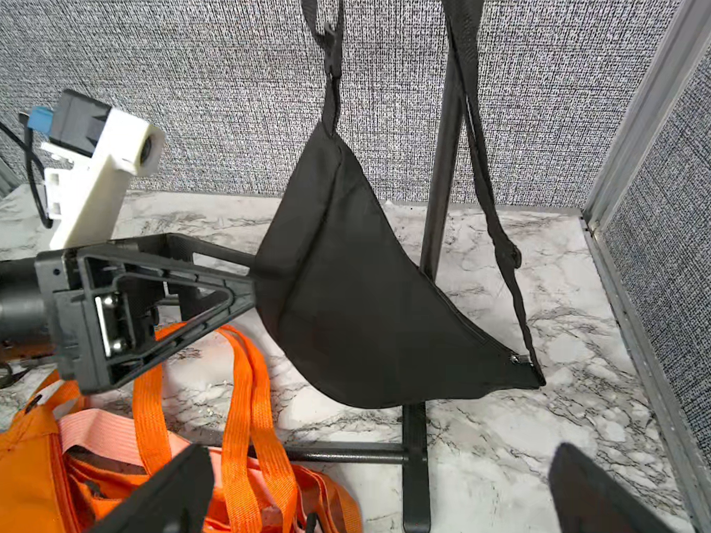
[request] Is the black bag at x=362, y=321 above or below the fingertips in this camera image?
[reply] In the camera image, the black bag at x=362, y=321 is above the fingertips.
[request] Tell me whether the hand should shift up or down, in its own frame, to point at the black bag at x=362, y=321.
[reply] It's down in the gripper's frame.
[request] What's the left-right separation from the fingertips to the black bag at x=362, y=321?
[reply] Approximately 18 mm left.
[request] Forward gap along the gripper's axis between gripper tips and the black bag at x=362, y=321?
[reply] The black bag at x=362, y=321 is 161 mm ahead.
